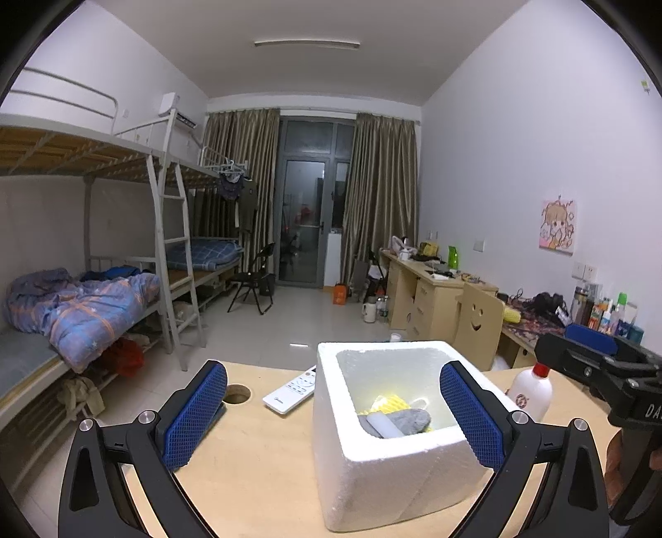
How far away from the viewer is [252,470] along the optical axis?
0.245 meters

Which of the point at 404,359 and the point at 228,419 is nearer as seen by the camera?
the point at 404,359

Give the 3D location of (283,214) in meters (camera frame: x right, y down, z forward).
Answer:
(-0.695, -1.038, 3.439)

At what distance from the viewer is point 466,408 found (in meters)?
0.073

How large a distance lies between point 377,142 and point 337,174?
0.738 metres

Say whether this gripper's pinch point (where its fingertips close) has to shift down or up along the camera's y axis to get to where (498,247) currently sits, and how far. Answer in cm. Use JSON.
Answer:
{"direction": "up", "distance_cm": 32.9}

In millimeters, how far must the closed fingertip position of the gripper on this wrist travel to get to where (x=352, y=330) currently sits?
2332

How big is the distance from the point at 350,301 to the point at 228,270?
161.2 cm

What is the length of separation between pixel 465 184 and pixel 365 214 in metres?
1.501

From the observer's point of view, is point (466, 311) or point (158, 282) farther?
point (158, 282)

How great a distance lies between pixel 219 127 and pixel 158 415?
4.028 meters

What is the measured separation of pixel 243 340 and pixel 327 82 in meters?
3.294

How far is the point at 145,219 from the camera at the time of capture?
2.169 m

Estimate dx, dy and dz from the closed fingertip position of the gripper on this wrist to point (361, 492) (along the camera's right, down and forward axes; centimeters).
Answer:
(2.1, 11.4, 1.0)

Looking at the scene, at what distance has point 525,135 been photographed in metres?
1.095

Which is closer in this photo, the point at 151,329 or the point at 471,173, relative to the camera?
the point at 151,329

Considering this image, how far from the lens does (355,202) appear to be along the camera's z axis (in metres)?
3.250

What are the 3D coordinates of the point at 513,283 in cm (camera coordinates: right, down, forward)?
(119.6, -3.2, 138.2)

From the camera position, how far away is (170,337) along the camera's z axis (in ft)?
5.469

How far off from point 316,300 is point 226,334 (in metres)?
1.376

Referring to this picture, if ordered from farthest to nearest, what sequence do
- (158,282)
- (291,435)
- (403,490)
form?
(158,282)
(291,435)
(403,490)

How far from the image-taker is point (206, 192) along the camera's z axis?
313.2 cm

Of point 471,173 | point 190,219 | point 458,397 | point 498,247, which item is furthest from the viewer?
point 190,219

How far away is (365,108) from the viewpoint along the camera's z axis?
294.7cm

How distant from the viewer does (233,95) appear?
9.203 ft

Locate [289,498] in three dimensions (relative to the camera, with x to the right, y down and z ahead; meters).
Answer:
(-0.049, 0.238, 0.213)

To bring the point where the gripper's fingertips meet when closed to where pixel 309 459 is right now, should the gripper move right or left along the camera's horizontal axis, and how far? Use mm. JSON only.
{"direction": "left", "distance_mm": 30}
